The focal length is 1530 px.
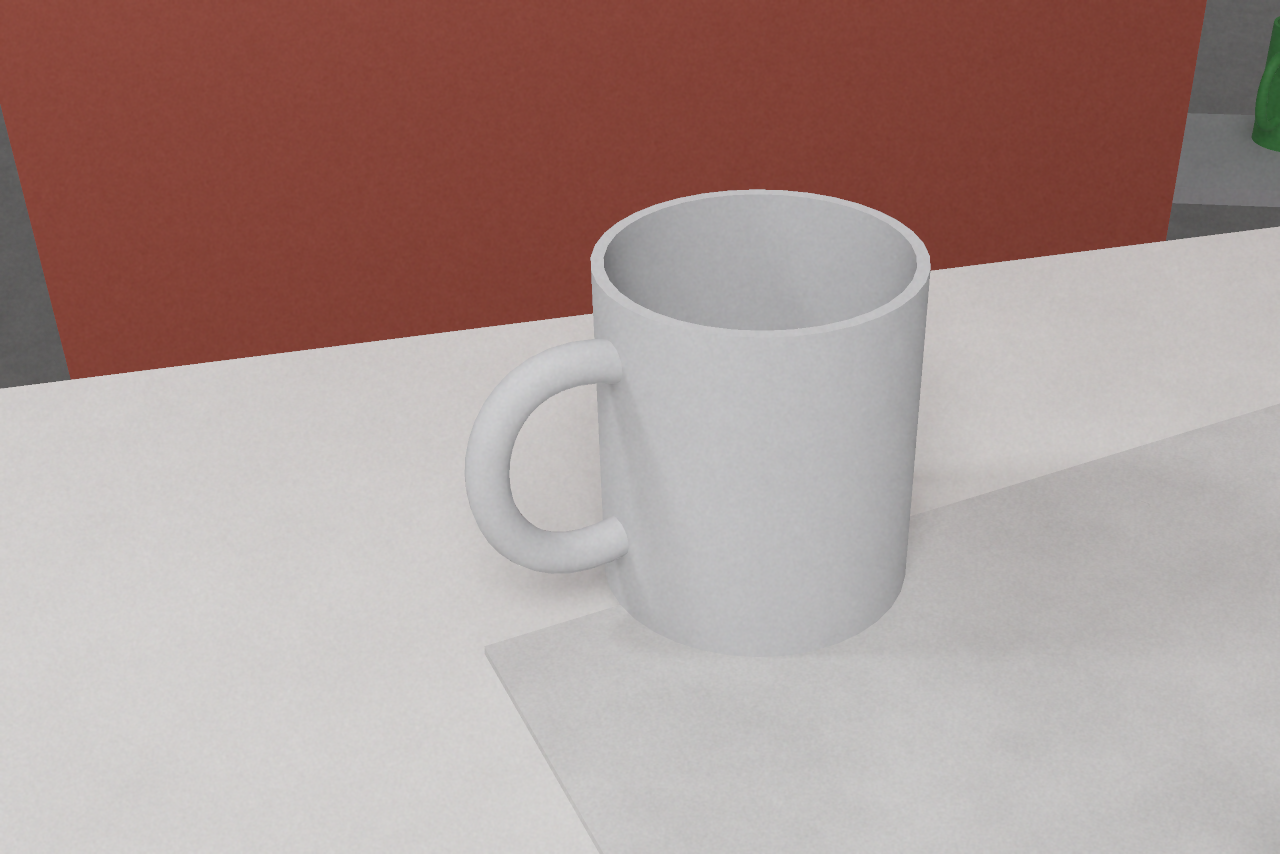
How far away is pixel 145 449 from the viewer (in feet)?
1.483

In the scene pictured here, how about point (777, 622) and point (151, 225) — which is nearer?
point (777, 622)

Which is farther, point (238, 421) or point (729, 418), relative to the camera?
point (238, 421)

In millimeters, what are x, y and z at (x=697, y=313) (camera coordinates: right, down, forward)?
(15, -29, 394)

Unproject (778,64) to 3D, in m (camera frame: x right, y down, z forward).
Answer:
(0.065, -0.171, 0.723)

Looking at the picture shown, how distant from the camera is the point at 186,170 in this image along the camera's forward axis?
68.6 cm

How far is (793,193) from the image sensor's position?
0.380 m

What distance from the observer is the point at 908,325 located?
0.333 m

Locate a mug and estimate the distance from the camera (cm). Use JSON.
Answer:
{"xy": [735, 423], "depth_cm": 32.9}

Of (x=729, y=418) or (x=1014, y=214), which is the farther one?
(x=1014, y=214)

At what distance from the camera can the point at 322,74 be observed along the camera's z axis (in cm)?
67.7

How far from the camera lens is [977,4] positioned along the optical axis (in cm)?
72.9

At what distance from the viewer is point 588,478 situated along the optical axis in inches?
17.05

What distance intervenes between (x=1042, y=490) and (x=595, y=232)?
0.371 meters

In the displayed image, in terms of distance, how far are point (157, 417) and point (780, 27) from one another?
0.373 m

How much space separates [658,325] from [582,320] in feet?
0.629

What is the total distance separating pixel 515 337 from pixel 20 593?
17.8 cm

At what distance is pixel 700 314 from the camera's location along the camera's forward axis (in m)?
0.395
